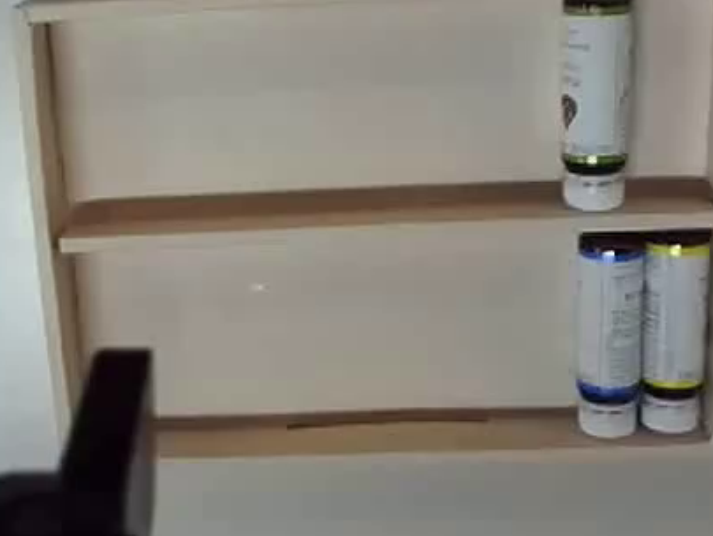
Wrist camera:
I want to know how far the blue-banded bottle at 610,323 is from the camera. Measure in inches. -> Approximately 19.3 in
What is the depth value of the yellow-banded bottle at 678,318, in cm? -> Approximately 48.8 cm
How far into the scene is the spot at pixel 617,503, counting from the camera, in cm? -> Approximately 54.1 cm
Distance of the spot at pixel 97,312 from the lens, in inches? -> Approximately 19.7 in
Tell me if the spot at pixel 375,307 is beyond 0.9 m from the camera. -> No
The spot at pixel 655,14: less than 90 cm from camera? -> Yes
